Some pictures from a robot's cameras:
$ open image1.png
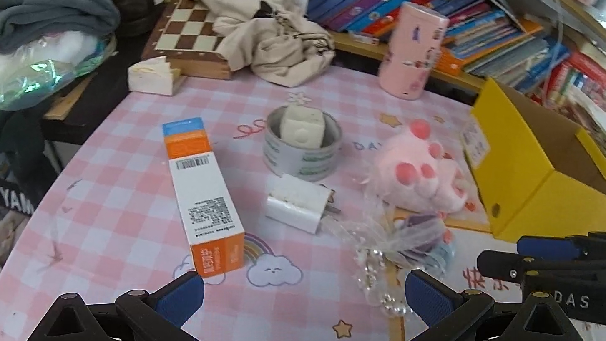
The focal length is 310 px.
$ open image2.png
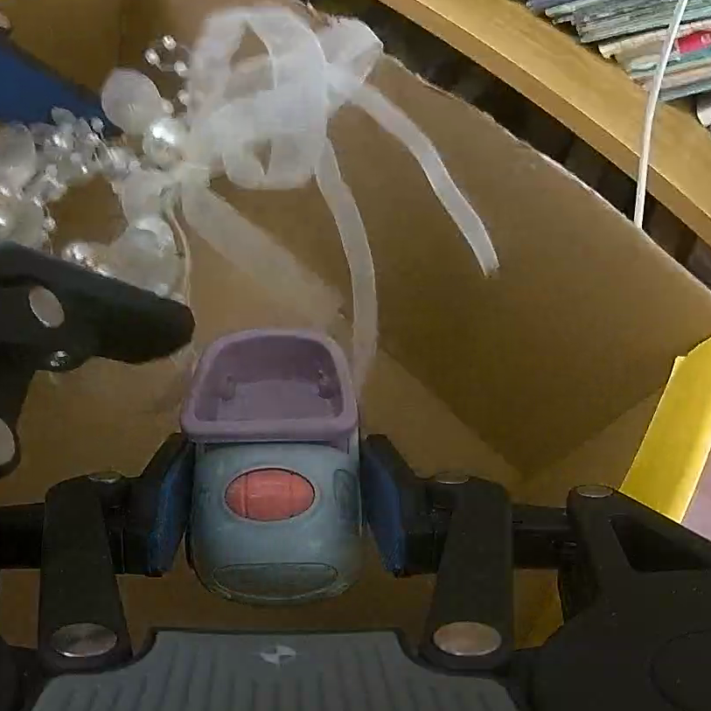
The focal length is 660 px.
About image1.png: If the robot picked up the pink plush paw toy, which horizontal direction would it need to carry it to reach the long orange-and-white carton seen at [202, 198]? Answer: left
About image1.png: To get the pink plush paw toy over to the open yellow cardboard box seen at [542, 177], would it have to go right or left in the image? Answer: right
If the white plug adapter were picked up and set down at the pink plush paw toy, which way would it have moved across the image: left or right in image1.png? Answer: right
